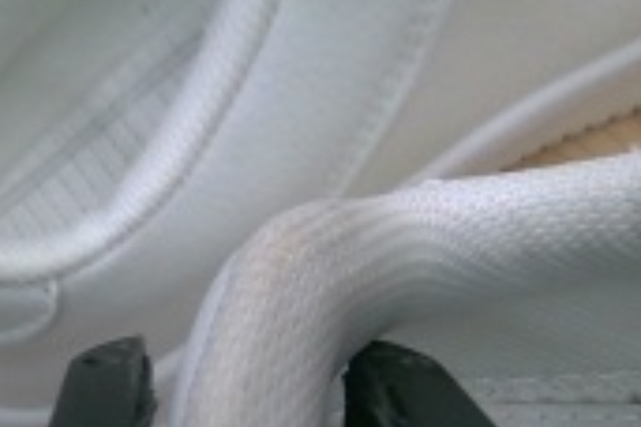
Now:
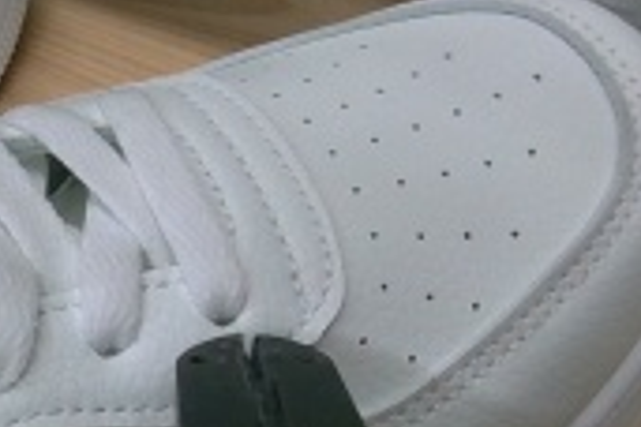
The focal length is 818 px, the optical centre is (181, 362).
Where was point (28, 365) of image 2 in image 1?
out of view
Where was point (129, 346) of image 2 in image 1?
out of view
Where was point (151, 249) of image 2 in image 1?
out of view
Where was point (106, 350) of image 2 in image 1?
out of view
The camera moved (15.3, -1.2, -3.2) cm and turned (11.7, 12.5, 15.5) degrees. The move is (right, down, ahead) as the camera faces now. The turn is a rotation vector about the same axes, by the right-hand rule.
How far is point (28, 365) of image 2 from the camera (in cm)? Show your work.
Match in image 1: out of view, so can't triangulate
Depth ~ 10.2 cm
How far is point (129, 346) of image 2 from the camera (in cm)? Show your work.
Match in image 1: out of view, so can't triangulate
Depth ~ 10.9 cm
